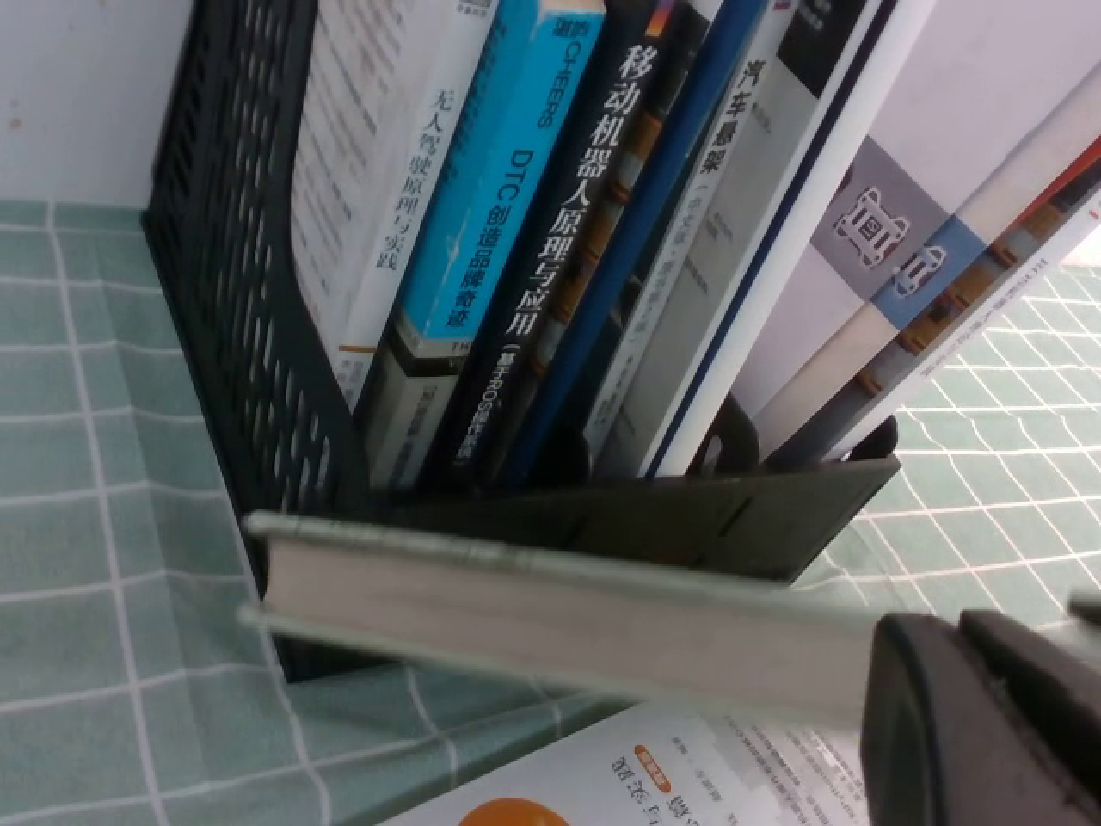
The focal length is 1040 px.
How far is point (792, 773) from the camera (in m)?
0.41
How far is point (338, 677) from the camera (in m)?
0.37
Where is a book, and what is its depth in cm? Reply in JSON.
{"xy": [541, 42], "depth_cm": 25.0}
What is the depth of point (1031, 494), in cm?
65.1
